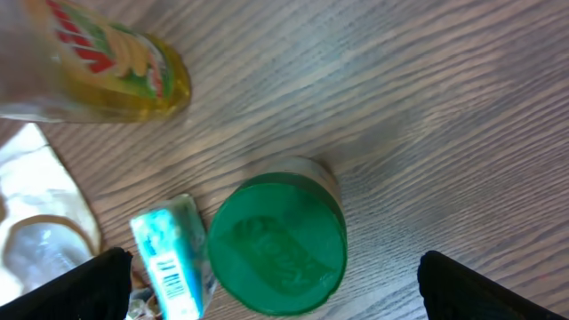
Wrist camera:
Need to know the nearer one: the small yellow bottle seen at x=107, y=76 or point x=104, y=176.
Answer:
The small yellow bottle seen at x=107, y=76
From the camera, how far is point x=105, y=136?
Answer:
230 mm
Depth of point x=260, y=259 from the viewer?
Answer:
134 mm
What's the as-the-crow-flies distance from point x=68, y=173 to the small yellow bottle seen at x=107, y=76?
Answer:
152 mm
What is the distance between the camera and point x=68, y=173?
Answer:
238 mm
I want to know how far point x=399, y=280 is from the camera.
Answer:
209 mm
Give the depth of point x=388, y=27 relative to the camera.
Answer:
188 mm
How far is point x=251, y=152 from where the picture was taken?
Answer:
214 mm
